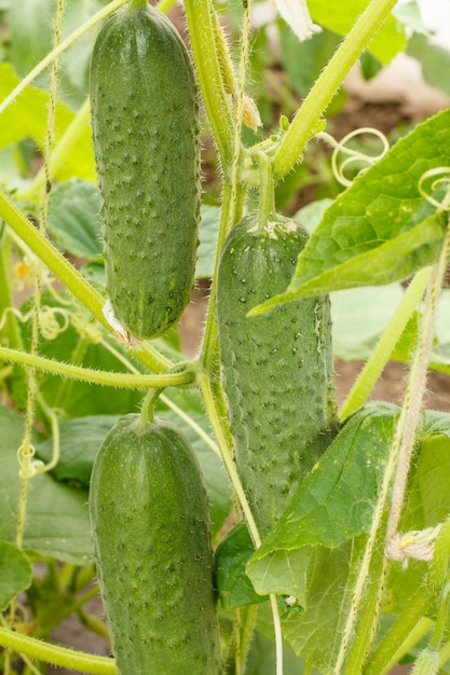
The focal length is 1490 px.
<question>From the green leaf at (327, 503), how far is the cucumber at (145, 168)?</question>
<answer>13.1cm</answer>
<question>Checking: how far is the cucumber at (145, 168) from my camera right now?</question>
<answer>51.5cm</answer>
<question>How far away does the cucumber stem at (266, 191) sit from the point where this was shot?</question>
<answer>51.0cm</answer>
<question>dist the point at (189, 504) to the cucumber stem at (266, 191)?</question>
<answer>12.3cm</answer>
<question>I'd like the distance from the camera to the green leaf at (327, 503).</question>
<answer>50.9cm</answer>
